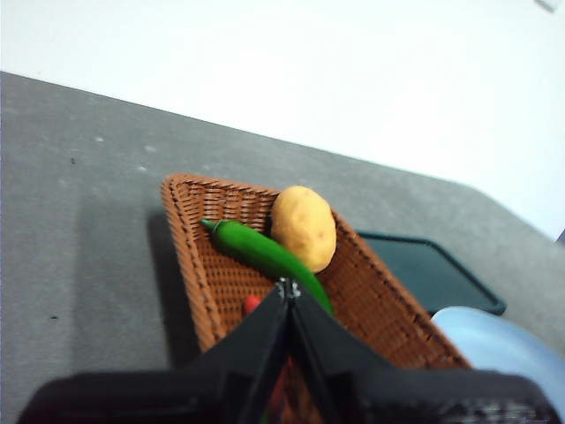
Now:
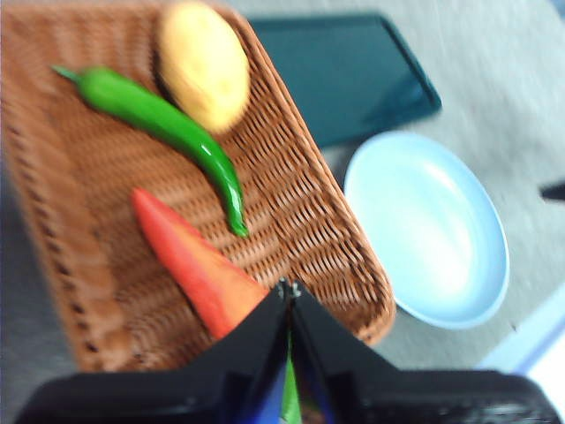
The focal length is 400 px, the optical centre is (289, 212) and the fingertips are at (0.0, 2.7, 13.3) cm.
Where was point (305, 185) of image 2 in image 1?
[391, 310]
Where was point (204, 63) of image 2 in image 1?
[306, 215]
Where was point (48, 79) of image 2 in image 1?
[194, 226]
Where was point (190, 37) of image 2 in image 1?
[297, 200]
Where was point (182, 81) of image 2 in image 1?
[289, 228]
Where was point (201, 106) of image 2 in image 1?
[302, 245]
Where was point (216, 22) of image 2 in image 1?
[316, 196]
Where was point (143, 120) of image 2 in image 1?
[259, 252]
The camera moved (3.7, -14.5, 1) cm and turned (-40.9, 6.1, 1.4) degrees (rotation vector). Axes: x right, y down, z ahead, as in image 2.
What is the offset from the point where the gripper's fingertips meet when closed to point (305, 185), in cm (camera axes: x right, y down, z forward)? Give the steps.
Same point in image 1: (391, 310)
Lens distortion: small
With the camera's turn undone = (391, 310) rotated by (40.9, -6.1, -1.4) degrees = (351, 6)
Parallax in y = 6 - 185 = -179 px
Pixels from centre = 6 - 212 = -206 px
Depth = (focal length * move down - pixels from centre * move ahead) / parallax = (400 * (-14.5) - (-206) * 1) / (-179) = (-5800 - (-206)) / (-179) = -5594 / (-179) = 31.3 cm
Right of the camera = (x - centre x) * depth / focal length = (305 - 289) * 31.3 / 400 = 1.3 cm
Down from the camera = (y - centre y) * depth / focal length = (185 - 212) * 31.3 / 400 = -2.1 cm
Offset = (right, down, depth) - fingertips = (1.3, -2.1, 31.3) - (0.0, 2.7, 13.3) = (1.3, -4.8, 18.0) cm
Between the fingers? no
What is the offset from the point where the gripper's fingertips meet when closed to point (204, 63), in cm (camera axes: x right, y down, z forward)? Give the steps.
Same point in image 1: (306, 215)
Lens distortion: small
With the camera's turn undone = (306, 215) rotated by (40.9, -6.1, -1.4) degrees = (255, -130)
Parallax in y = -130 - 63 = -193 px
Pixels from centre = -130 - 212 = -342 px
Depth = (focal length * move down - pixels from centre * move ahead) / parallax = (400 * (-14.5) - (-342) * 1) / (-193) = (-5800 - (-342)) / (-193) = -5458 / (-193) = 28.3 cm
Right of the camera = (x - centre x) * depth / focal length = (204 - 289) * 28.3 / 400 = -6.0 cm
Down from the camera = (y - centre y) * depth / focal length = (63 - 212) * 28.3 / 400 = -10.5 cm
Offset = (right, down, depth) - fingertips = (-6.0, -10.5, 28.3) - (0.0, 2.7, 13.3) = (-6.0, -13.2, 15.0) cm
Between the fingers? no
